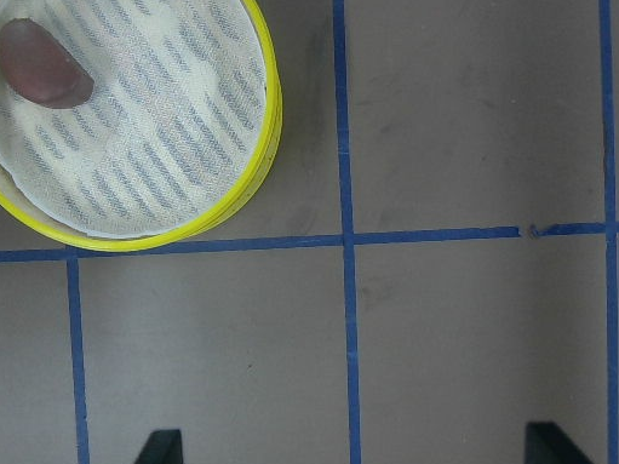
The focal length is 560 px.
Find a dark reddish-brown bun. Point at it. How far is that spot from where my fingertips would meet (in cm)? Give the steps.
Where the fingertips would meet: pixel (350, 437), depth ~ 16.0 cm
Dark reddish-brown bun: pixel (43, 62), depth ~ 36.3 cm
Forward = object depth - fingertip depth = 36.3 - 16.0 = 20.3 cm
Right of the fingertips ~ -18.6 cm
Down from the fingertips ~ -16.7 cm
Distance = sqrt(forward**2 + right**2 + down**2) = sqrt(20.3**2 + (-18.6)**2 + (-16.7)**2) = 32.2 cm
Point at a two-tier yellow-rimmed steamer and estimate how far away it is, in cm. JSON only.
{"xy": [268, 97], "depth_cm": 37.2}
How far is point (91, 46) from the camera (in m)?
0.400
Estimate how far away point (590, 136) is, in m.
0.500
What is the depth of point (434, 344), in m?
0.506
